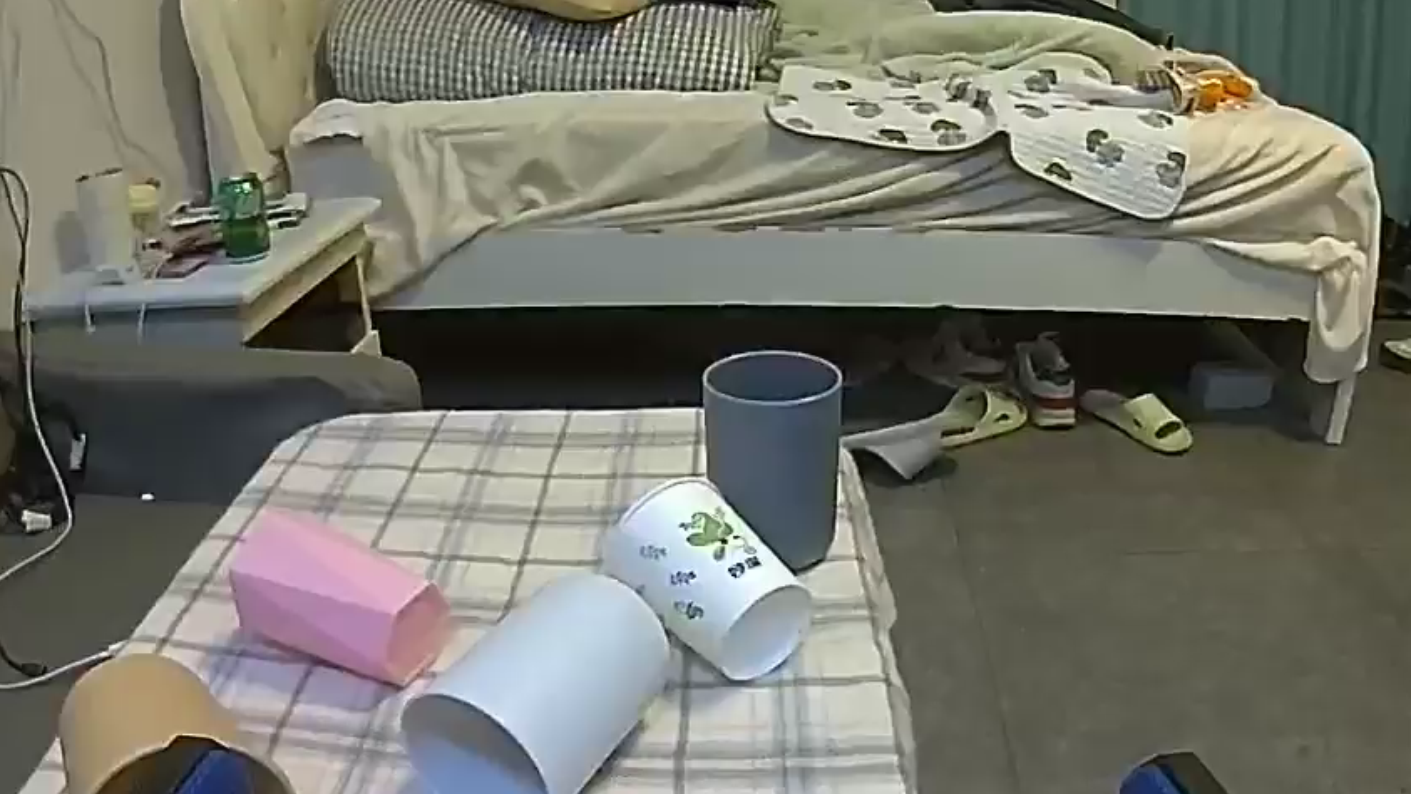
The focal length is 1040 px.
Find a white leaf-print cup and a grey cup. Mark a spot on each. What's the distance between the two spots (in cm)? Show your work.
White leaf-print cup: pixel (710, 577), depth ≈ 45.5 cm
Grey cup: pixel (772, 454), depth ≈ 51.1 cm
Gap in the image plane ≈ 6.2 cm
Depth gap = 51.1 - 45.5 = 5.6 cm
Distance = √(gap in the image plane² + depth gap²) = √(6.2² + 5.6²) = 8.4 cm
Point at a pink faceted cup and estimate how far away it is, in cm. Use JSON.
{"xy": [342, 610], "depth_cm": 45.2}
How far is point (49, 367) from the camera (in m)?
1.033
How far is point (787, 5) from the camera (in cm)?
208.2
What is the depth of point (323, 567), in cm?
46.1
